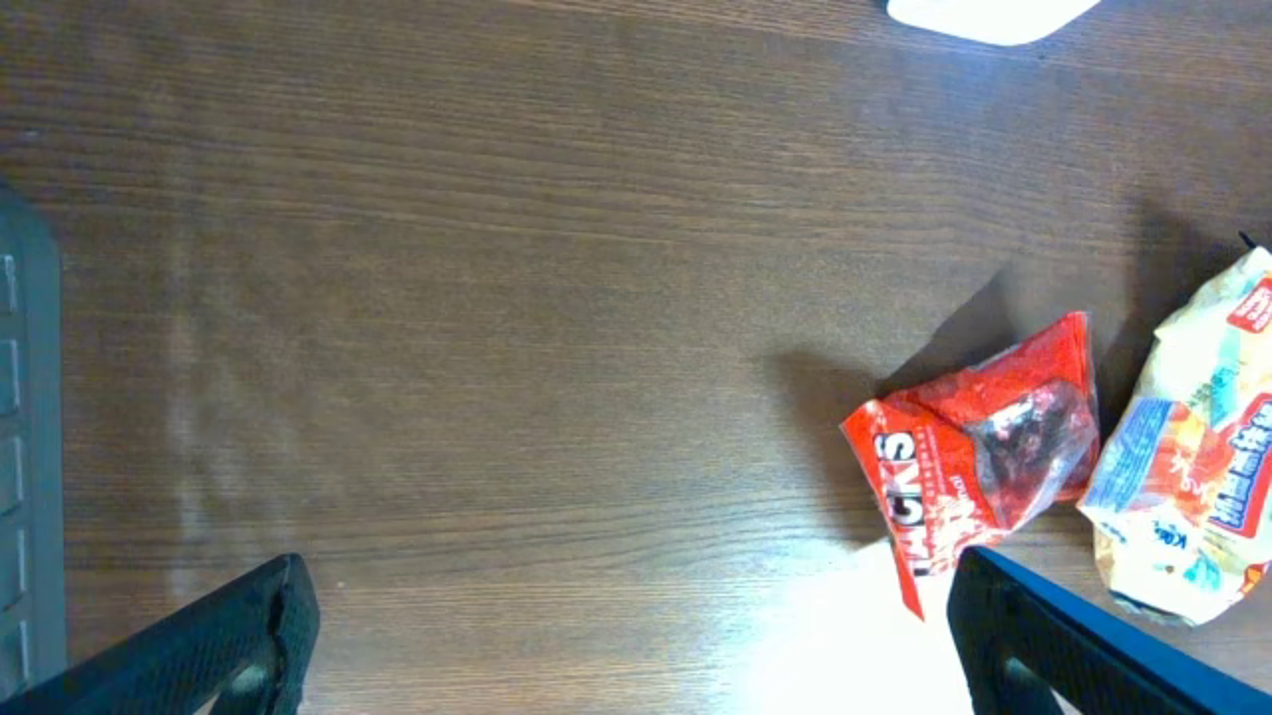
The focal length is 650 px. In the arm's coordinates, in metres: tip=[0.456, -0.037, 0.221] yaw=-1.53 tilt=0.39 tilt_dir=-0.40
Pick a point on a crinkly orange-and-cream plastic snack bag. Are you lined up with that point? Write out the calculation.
Crinkly orange-and-cream plastic snack bag: at (1173, 503)
Going straight down, the gripper lands at: (555, 379)
Error right in the picture ≈ 0.305 m
Error up in the picture ≈ -0.060 m
Picture right, in the arm's axes = (cos(yaw), sin(yaw)) = (cos(-1.53), sin(-1.53)) = (0.041, -0.999)
Picture up, in the arm's axes = (-sin(yaw), cos(yaw)) = (0.999, 0.041)
Move = error right × picture right + error up × picture up = 0.305 × (0.041, -0.999) + (-0.060) × (0.999, 0.041) = (-0.047, -0.307) m
Target = tip + move = (0.456, -0.037) + (-0.047, -0.307) = (0.409, -0.344) m
Distance to move = √((-0.047)² + (-0.307)²) = 0.311 m
Lined up (within 0.02 m)? 0.311 ≥ 0.02, so no
